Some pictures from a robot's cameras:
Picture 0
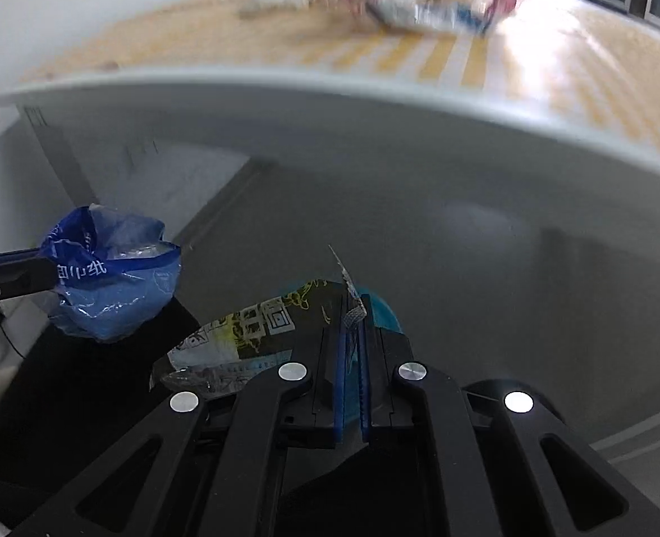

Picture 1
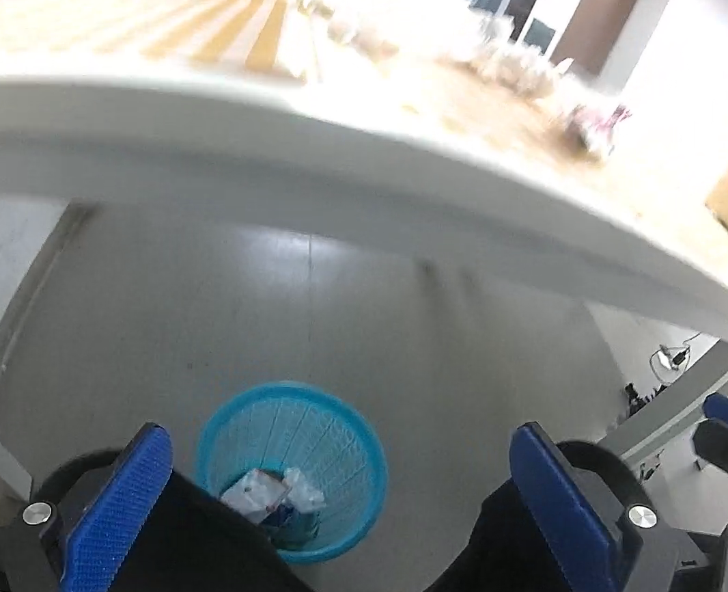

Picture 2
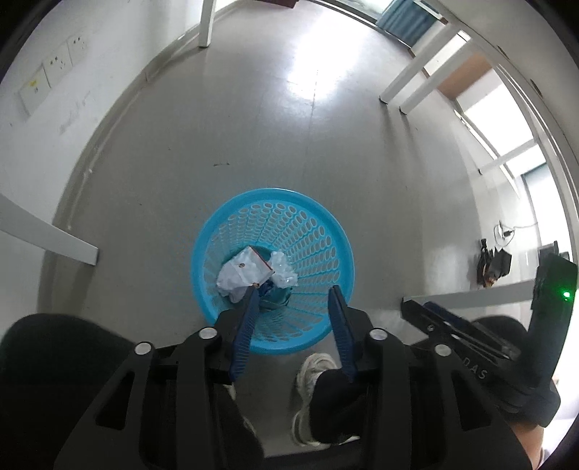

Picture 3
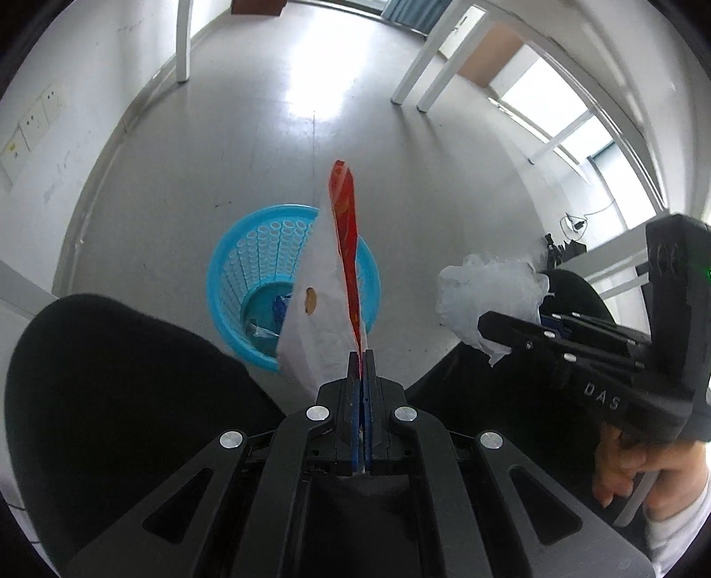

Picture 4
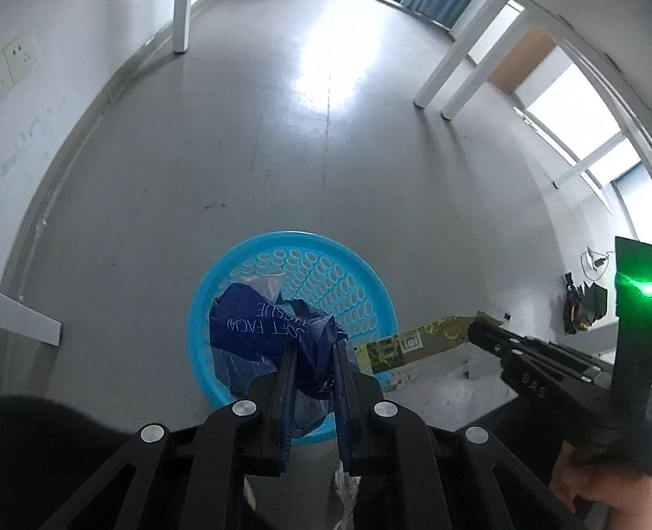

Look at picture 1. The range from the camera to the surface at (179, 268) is 1009 millimeters.
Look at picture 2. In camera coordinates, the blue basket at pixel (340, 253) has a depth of 392 millimeters.
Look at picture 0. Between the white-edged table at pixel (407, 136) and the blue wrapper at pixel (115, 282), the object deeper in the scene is the blue wrapper.
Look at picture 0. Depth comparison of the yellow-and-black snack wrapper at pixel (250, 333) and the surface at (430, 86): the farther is the yellow-and-black snack wrapper at pixel (250, 333).
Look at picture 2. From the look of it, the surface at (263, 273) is 467 millimeters from the camera.
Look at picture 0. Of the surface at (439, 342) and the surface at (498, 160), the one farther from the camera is the surface at (439, 342).
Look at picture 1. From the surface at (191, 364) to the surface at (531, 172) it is 824 millimeters.
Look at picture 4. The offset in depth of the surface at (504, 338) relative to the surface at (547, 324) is -725 millimeters.
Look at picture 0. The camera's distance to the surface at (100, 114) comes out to 207 millimeters.
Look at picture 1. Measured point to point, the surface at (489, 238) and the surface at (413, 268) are 1194 millimeters apart.
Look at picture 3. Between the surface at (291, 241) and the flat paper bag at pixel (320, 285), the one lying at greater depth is the surface at (291, 241).
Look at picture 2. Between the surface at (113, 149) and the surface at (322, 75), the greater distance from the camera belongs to the surface at (322, 75).
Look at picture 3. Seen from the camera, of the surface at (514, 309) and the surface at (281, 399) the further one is the surface at (281, 399).
